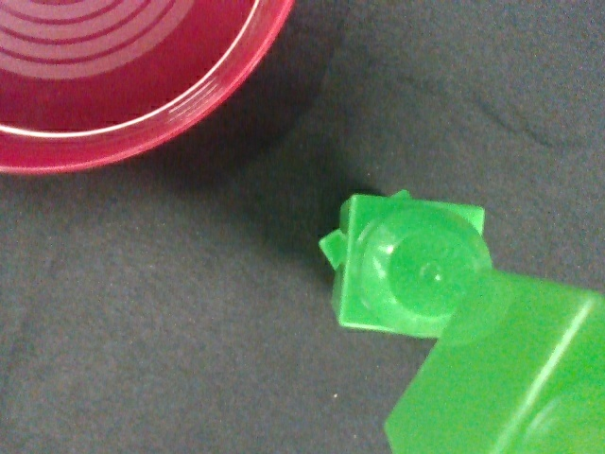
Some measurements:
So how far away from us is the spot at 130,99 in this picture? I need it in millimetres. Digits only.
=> 206
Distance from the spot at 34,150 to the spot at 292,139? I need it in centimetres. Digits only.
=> 8.8
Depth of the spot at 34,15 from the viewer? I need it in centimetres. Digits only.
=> 20.8
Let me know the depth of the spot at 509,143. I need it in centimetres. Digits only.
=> 20.6
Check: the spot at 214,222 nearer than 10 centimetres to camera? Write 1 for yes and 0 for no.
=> 0
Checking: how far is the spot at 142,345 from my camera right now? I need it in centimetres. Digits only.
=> 20.9
